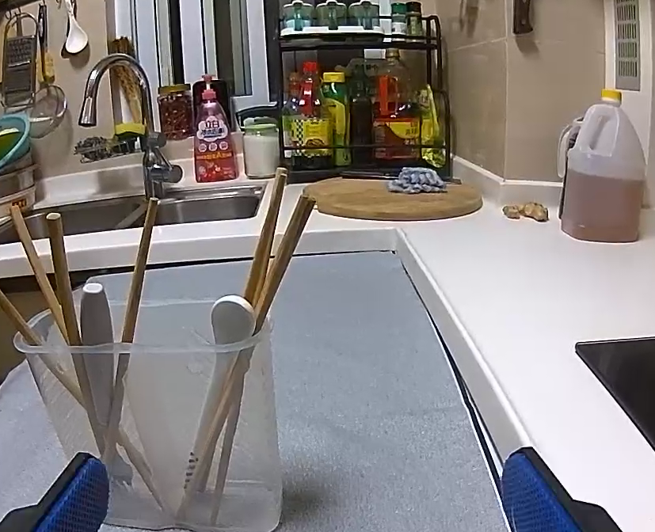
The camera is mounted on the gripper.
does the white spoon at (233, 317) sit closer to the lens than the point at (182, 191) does yes
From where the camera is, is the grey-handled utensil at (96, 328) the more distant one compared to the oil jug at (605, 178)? no
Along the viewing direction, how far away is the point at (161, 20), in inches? 49.4
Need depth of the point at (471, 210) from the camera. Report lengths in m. 0.856
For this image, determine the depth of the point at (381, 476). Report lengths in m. 0.335
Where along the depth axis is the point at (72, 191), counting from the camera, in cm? 125.9
